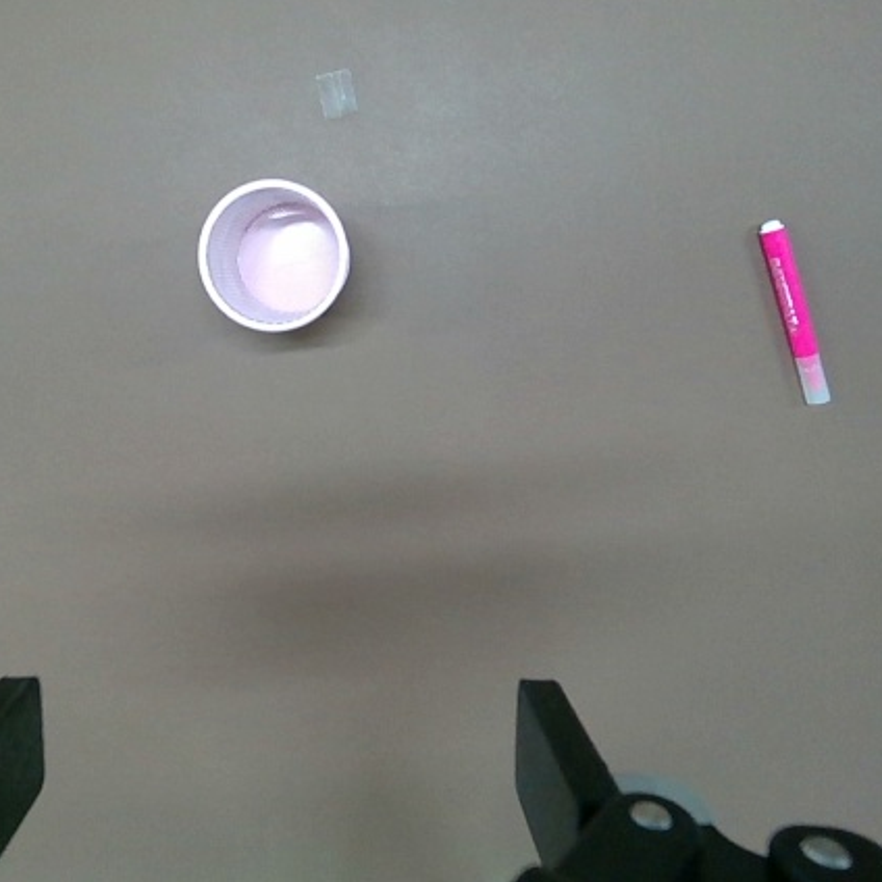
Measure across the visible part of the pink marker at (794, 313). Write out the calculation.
Actual size ≈ 13.3 cm
Edges: (769, 221), (820, 403)
Apparent size = √((820 − 769)² + (403 − 221)²) = 189 px
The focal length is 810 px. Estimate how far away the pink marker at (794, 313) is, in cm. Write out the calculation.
Depth = focal length × actual size ÷ apparent size = 810 × 13.3 ÷ 189 = 57.0 cm
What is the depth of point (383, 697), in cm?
61.8
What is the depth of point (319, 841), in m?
0.639
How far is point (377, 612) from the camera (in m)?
0.608
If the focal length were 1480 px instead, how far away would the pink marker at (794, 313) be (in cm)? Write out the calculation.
Depth = focal length × actual size ÷ apparent size = 1480 × 13.3 ÷ 189 = 104.1 cm
